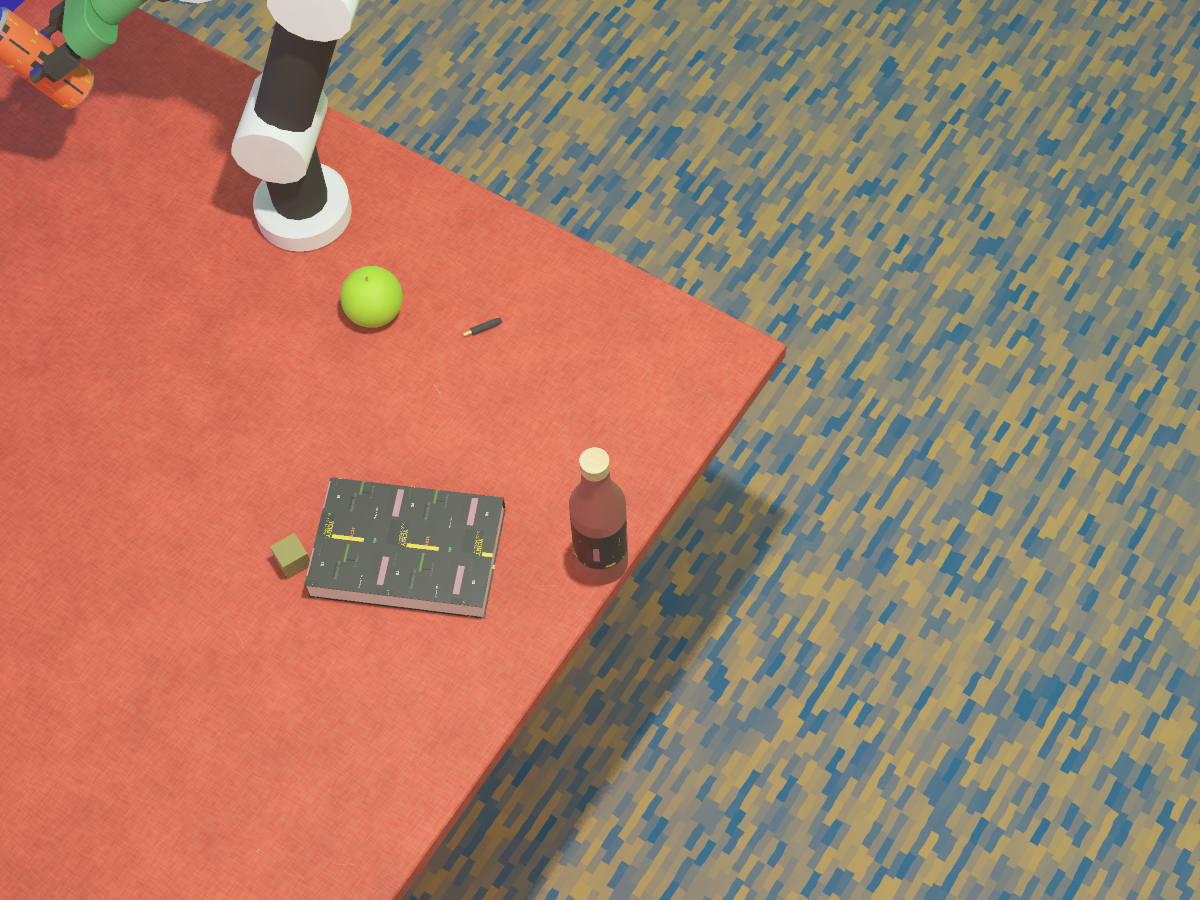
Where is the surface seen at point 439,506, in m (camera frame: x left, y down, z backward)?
(0.179, 0.063, -2.092)

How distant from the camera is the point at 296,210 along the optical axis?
89.30 inches

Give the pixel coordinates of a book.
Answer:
[406, 547]

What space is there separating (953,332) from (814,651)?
608 millimetres

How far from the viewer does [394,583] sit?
204.8cm

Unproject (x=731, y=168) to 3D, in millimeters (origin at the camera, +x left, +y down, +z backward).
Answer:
(-224, -480, -3192)

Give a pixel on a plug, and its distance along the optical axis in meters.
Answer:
(483, 327), 2.233 meters

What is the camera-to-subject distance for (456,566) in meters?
2.056

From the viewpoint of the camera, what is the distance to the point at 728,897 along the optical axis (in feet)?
8.470

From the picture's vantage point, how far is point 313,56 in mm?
2011

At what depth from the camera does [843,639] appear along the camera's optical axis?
2.764 m

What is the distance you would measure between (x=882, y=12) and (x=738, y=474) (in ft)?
3.213

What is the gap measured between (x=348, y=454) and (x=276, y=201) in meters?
0.338

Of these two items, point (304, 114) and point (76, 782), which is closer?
point (76, 782)

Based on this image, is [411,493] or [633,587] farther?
[633,587]

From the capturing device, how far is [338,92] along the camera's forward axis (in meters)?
3.300

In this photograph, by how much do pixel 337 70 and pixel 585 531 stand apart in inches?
63.83

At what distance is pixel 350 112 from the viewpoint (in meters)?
3.277

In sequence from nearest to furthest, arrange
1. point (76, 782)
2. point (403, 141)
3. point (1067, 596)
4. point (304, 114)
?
point (76, 782), point (304, 114), point (1067, 596), point (403, 141)
